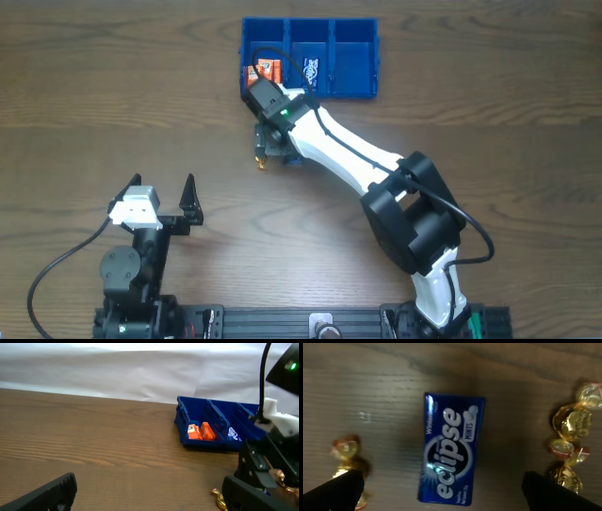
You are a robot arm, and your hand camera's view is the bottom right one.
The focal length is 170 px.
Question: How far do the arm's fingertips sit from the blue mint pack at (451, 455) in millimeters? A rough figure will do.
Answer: 11 mm

